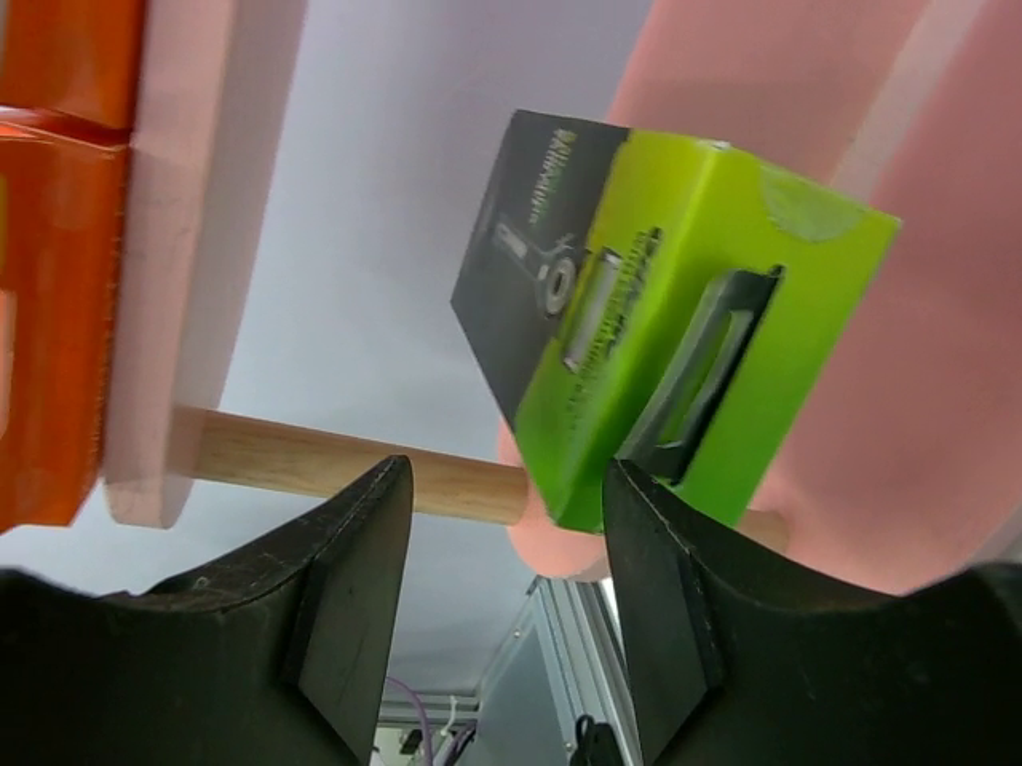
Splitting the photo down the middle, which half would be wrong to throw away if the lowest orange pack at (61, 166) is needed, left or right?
left
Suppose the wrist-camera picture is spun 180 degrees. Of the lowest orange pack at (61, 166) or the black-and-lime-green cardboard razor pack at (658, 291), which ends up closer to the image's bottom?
the lowest orange pack
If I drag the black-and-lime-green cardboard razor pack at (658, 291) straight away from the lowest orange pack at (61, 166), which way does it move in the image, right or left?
right
